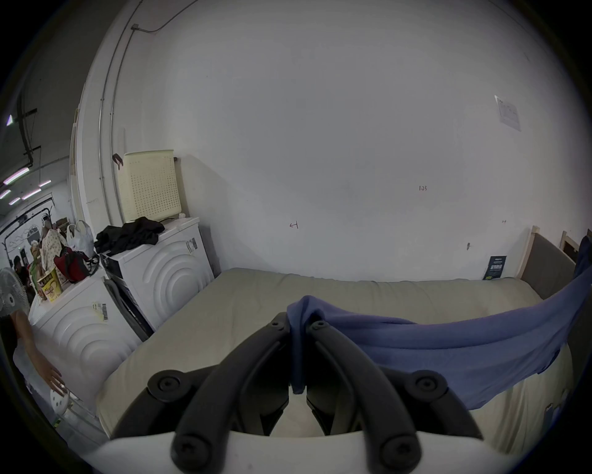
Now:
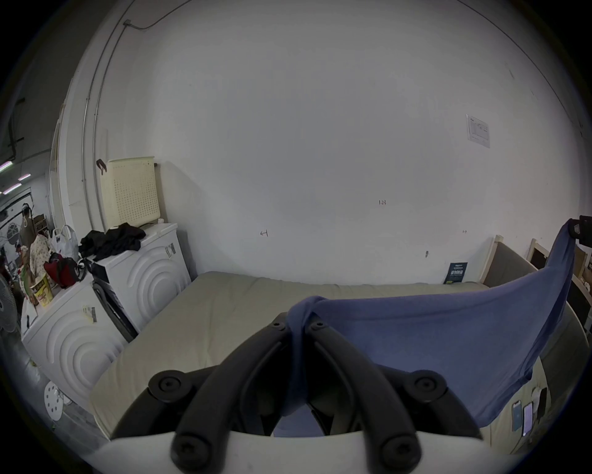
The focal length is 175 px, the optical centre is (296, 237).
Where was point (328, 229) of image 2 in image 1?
[365, 219]
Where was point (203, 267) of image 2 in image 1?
[227, 263]
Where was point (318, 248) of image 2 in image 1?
[354, 241]
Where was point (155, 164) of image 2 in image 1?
[175, 158]
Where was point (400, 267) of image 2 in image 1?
[440, 261]
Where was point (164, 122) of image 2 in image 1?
[183, 115]
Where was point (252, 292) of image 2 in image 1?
[281, 289]
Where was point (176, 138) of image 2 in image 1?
[196, 130]
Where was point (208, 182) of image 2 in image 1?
[232, 173]
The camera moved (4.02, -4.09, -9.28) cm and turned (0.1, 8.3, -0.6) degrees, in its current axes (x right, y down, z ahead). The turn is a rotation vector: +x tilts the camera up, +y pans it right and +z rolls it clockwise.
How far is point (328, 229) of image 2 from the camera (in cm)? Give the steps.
Match in image 1: (365, 219)
Lens distortion: small
With the camera's turn undone = (365, 219) rotated by (-0.1, -8.3, 0.6) degrees = (337, 221)
Parallax in x = 337 - 328 = 9 px, too small to triangulate
Depth ~ 94.5 cm
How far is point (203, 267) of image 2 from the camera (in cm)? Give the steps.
Match in image 1: (227, 263)
Lens distortion: too large to triangulate
Depth ~ 123.9 cm
